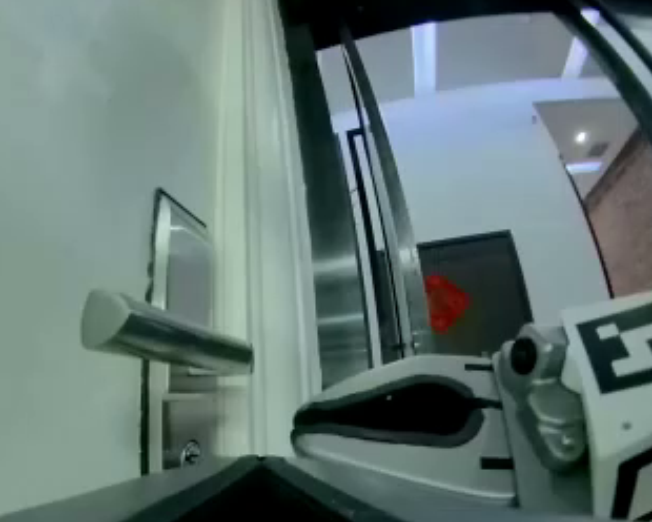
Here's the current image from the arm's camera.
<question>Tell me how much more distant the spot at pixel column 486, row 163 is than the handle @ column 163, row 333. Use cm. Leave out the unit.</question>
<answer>294.9</answer>
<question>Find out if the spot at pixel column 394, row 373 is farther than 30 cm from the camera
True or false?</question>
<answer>False</answer>
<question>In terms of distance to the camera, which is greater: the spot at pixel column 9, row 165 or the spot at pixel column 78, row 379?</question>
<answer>spot at pixel column 78, row 379</answer>
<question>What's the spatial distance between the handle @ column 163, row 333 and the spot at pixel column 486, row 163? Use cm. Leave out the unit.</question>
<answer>351.2</answer>
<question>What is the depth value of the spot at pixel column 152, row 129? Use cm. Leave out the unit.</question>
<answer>22.5</answer>
